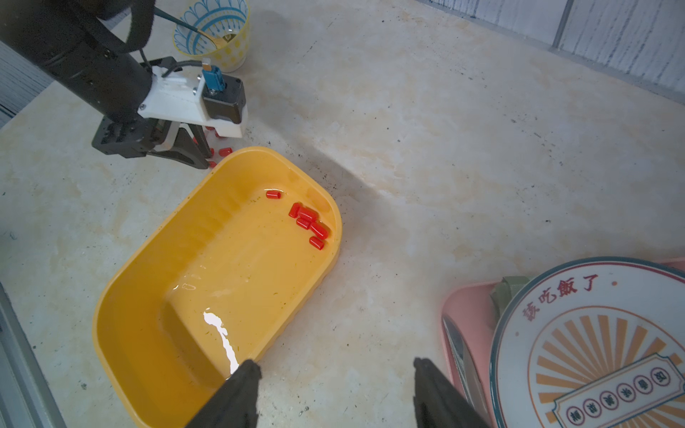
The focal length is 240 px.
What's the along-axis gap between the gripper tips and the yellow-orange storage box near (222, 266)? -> Roughly 18.0 centimetres.
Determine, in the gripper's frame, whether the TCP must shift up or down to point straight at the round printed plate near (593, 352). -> You'd move down.
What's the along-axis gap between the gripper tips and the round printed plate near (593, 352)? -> Roughly 7.6 centimetres.
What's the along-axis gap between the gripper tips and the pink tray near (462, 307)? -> Roughly 11.8 centimetres.
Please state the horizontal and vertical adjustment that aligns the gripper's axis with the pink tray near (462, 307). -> It's 12.2 centimetres right and 8.5 centimetres down.
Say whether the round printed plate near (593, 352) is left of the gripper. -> no
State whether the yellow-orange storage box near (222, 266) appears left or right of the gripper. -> Left, that's it.
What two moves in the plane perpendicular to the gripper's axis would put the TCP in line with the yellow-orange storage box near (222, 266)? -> Shift 14.4 centimetres left and 8.5 centimetres down.
